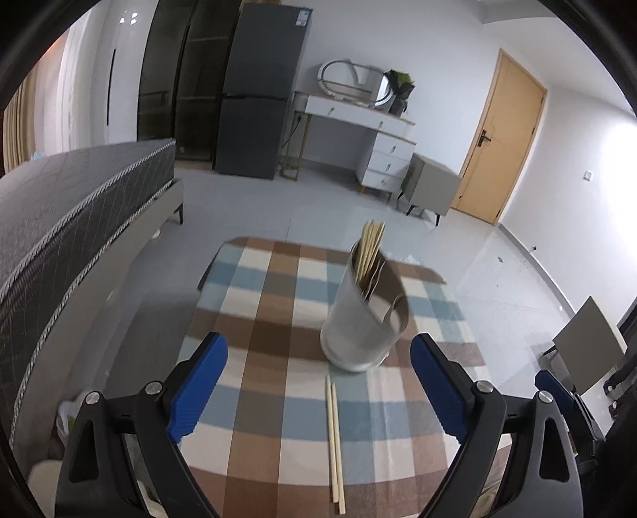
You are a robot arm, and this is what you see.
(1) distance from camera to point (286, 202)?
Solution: 155.6 centimeters
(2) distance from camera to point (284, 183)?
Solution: 181.0 centimeters
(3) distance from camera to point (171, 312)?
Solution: 74.1 centimeters
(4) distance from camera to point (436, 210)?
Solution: 181.8 centimeters
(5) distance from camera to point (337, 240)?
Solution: 133.0 centimeters
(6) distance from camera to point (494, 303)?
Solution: 124.4 centimeters
